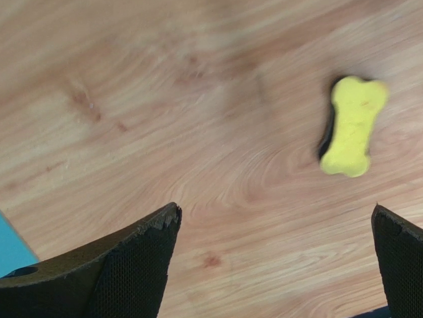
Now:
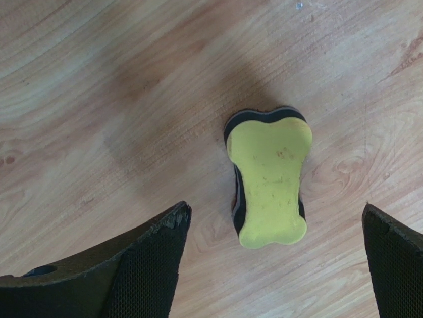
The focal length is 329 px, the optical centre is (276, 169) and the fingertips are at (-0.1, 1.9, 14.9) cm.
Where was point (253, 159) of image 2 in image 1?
[345, 104]
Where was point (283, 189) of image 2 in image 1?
[360, 130]
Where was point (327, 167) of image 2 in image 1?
[389, 131]
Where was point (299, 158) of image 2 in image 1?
[376, 110]
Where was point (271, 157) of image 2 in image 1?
[357, 106]
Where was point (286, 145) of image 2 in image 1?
[369, 99]
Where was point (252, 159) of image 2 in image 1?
[345, 104]
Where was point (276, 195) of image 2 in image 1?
[354, 134]
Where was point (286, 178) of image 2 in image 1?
[364, 122]
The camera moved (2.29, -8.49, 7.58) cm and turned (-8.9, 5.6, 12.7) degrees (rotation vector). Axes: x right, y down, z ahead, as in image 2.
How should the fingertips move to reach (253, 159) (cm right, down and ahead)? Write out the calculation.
Match in image 1: (345, 104)
Lens distortion: small
Without the rotation = (345, 104) rotated by (8.9, -5.6, -12.7) degrees = (292, 40)
Disparity in y = 40 - 159 = -119 px
Pixels from centre = 40 - 169 = -129 px
Depth = (focal length * move down - pixels from centre * move ahead) / disparity = (329 * (-8.49) - (-129) * 7.58) / (-119) = (-2793.21 - (-977.82)) / (-119) = -1815.39 / (-119) = 15.3 cm
Right of the camera = (x - centre x) * depth / focal length = (253 - 276) * 15.3 / 329 = -1.1 cm
Down from the camera = (y - centre y) * depth / focal length = (159 - 169) * 15.3 / 329 = -0.5 cm
From the fingertips = (right, down, depth) - fingertips = (-1.1, -0.5, 15.3) - (-0.1, 1.9, 14.9) = (-1.0, -2.4, 0.4) cm
Between the fingers? no
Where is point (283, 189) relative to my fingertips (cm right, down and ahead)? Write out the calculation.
Match in image 1: (360, 130)
Lens distortion: small
Without the rotation = (360, 130) rotated by (8.9, -5.6, -12.7) degrees = (313, 64)
Disparity in y = 64 - 189 = -125 px
Pixels from centre = 64 - 169 = -105 px
Depth = (focal length * move down - pixels from centre * move ahead) / disparity = (329 * (-8.49) - (-105) * 7.58) / (-125) = (-2793.21 - (-795.9)) / (-125) = -1997.31 / (-125) = 16.0 cm
Right of the camera = (x - centre x) * depth / focal length = (283 - 276) * 16.0 / 329 = 0.3 cm
Down from the camera = (y - centre y) * depth / focal length = (189 - 169) * 16.0 / 329 = 1.0 cm
From the fingertips = (right, down, depth) - fingertips = (0.3, 1.0, 16.0) - (-0.1, 1.9, 14.9) = (0.4, -0.9, 1.1) cm
Between the fingers? maybe
